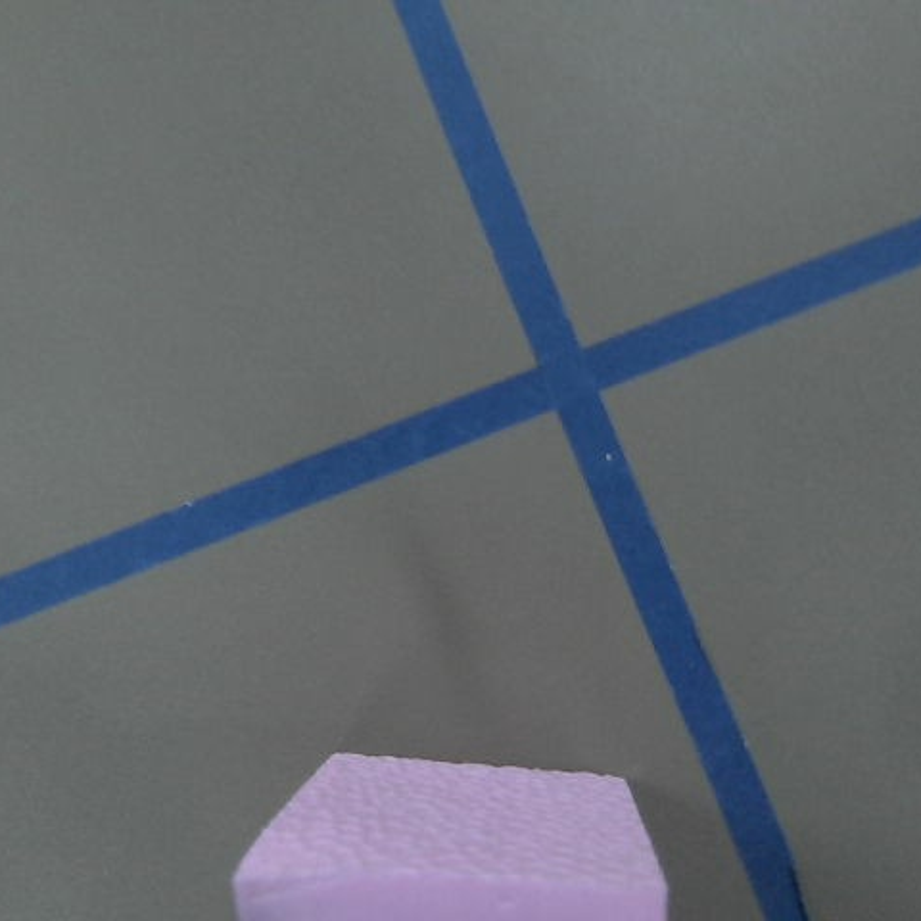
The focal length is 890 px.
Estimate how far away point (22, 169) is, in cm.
19.9
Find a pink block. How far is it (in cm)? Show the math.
Location: (444, 845)
Edges: (258, 837), (649, 837)
Size in the image = 649 − 258 = 391 px
Physical size ≈ 6.1 cm
Depth = focal length × physical size / size in the image = 890 × 6.1 / 391 = 13.9 cm
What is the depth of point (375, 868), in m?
0.12
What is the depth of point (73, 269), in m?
0.20
